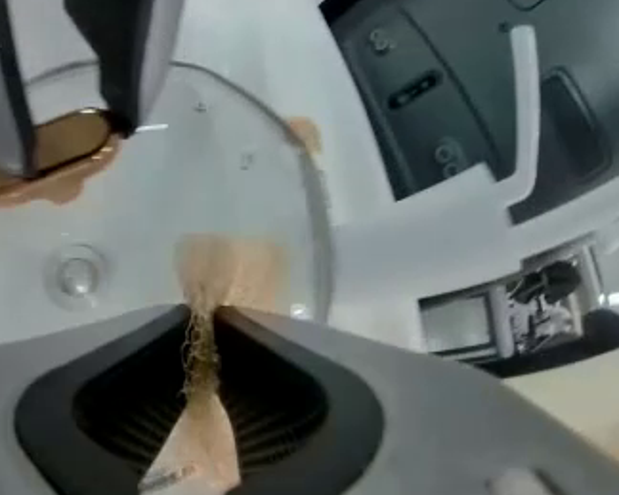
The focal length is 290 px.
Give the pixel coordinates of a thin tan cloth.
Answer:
[197,429]

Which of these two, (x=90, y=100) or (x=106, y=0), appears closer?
(x=106, y=0)

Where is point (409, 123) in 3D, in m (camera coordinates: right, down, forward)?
(0.154, -0.169, 0.405)

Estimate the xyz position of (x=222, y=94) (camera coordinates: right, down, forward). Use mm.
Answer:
(-84, -157, 260)

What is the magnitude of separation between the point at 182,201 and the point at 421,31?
0.43 meters

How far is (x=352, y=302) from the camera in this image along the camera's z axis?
0.608 ft

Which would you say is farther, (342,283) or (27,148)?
(342,283)

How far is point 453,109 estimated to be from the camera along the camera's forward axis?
368 mm

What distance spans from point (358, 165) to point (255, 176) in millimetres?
100

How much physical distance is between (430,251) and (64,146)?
0.17m

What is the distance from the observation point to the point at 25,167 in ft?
0.22

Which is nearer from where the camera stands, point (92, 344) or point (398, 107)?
point (92, 344)

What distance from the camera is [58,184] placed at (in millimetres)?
88

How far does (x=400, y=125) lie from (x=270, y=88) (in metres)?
0.25

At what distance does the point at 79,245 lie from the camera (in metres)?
0.21

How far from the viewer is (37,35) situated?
0.421 feet

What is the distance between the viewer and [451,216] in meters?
0.14

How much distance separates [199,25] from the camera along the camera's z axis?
9.40 inches
